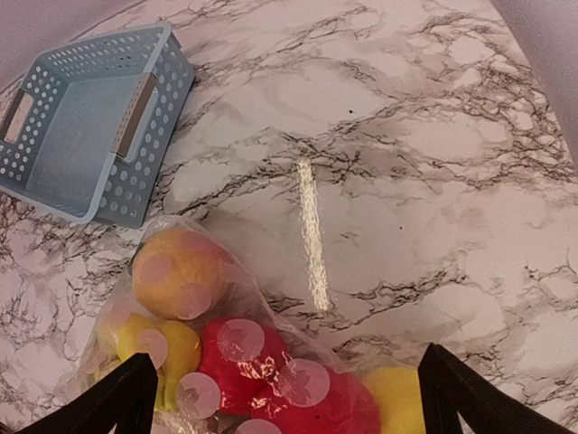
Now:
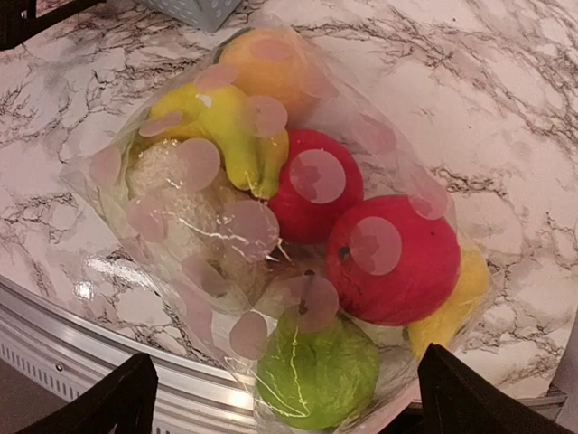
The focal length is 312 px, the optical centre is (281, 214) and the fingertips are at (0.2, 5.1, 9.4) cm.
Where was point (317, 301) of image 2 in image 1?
out of view
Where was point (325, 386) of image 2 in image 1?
out of view
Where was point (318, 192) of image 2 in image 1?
[199, 410]
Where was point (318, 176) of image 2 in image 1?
[197, 396]
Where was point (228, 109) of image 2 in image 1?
[128, 347]
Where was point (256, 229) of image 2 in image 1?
out of view
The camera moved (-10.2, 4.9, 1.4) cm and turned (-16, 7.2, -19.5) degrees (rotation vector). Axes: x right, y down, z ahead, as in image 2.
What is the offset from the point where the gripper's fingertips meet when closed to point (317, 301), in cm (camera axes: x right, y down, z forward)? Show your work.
In image 1: out of view, so can't triangulate
Depth by eye ≈ 14.1 cm
Right of the camera = (x - centre x) * depth / focal length = (317 - 281) * 14.1 / 312 = 1.6 cm
Down from the camera = (y - centre y) * depth / focal length = (301 - 214) * 14.1 / 312 = 3.9 cm
From the fingertips = (right, down, depth) - fingertips = (1.6, 3.9, 14.1) - (0.2, 5.1, 9.4) = (1.4, -1.2, 4.7) cm
If I closed now, would that point be between the fingertips? no
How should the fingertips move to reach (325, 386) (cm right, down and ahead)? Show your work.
In image 1: out of view, so can't triangulate
Depth by eye ≈ 13.5 cm
Right of the camera ≈ 2.1 cm
Down from the camera ≈ 8.3 cm
From the fingertips = (right, down, depth) - fingertips = (2.1, 8.3, 13.5) - (0.2, 5.1, 9.4) = (1.9, 3.2, 4.1) cm
If I closed now, would that point be between the fingertips? no
